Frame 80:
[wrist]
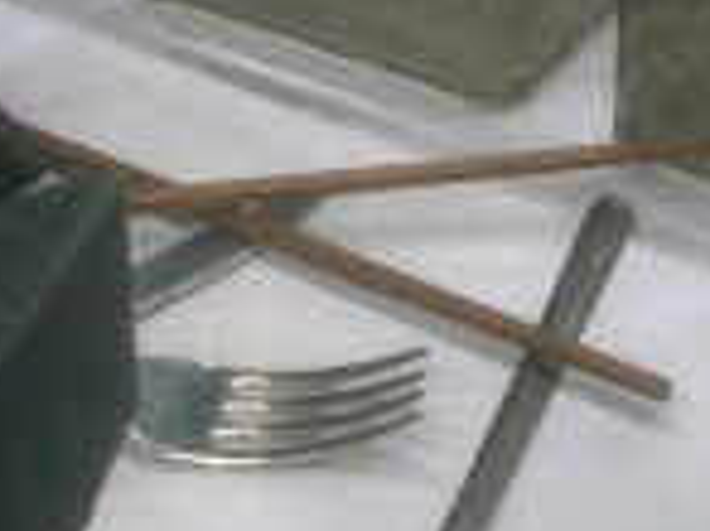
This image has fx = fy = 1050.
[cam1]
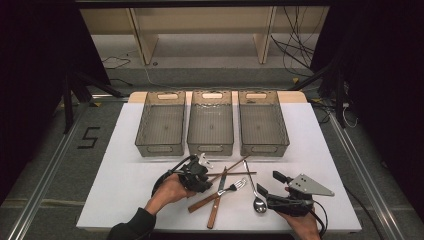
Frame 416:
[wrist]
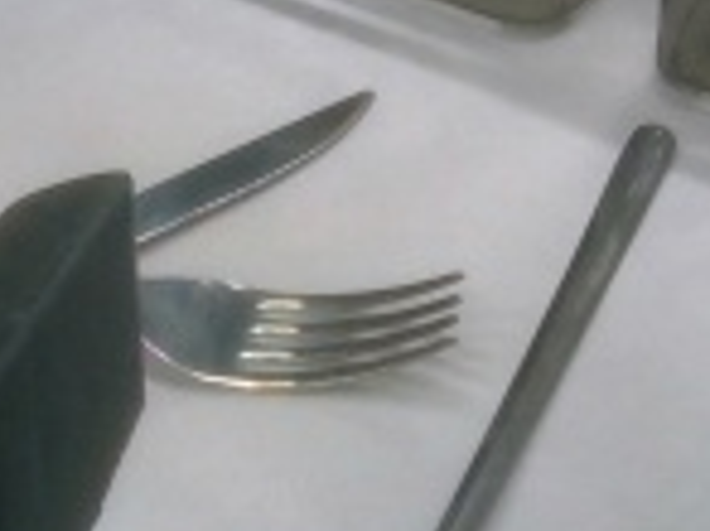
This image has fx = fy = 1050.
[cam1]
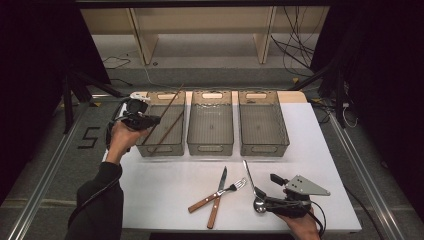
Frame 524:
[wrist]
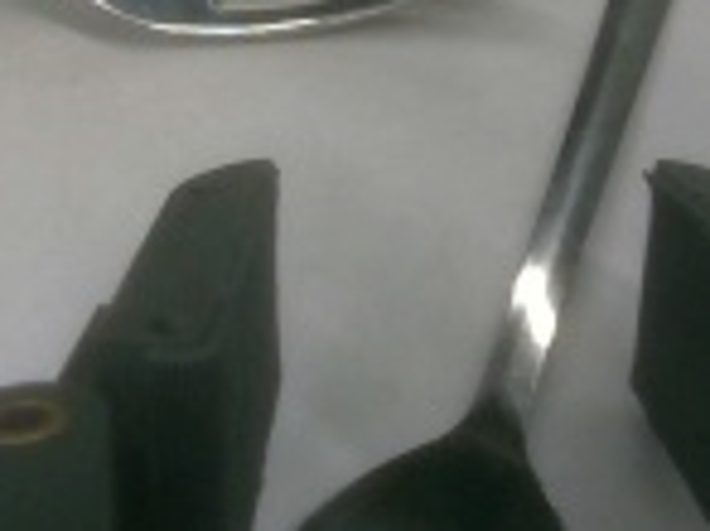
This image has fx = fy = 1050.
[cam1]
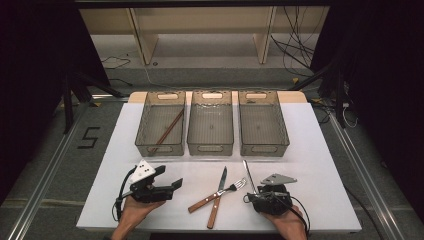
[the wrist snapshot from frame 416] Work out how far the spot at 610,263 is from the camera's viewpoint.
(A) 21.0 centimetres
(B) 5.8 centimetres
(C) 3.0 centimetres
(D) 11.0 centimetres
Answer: (A) 21.0 centimetres
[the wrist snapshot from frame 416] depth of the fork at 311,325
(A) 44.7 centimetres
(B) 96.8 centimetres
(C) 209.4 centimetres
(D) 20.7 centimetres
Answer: (D) 20.7 centimetres
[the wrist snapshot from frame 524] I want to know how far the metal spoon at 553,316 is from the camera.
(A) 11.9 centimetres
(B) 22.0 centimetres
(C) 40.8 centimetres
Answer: (A) 11.9 centimetres
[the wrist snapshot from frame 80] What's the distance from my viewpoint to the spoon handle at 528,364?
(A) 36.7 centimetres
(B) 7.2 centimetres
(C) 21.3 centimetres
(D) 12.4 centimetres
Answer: (C) 21.3 centimetres
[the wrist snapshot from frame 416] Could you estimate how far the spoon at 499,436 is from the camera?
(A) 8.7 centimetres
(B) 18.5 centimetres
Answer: (B) 18.5 centimetres
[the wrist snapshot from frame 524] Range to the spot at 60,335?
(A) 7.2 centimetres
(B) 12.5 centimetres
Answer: (B) 12.5 centimetres
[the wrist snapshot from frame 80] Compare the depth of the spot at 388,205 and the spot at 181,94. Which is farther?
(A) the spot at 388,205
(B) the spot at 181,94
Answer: (B) the spot at 181,94
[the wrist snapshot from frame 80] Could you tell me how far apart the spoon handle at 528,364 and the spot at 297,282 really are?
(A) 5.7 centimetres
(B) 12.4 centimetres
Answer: (A) 5.7 centimetres
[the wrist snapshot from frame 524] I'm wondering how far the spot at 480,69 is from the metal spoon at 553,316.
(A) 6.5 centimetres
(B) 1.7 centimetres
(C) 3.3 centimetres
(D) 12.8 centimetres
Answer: (C) 3.3 centimetres
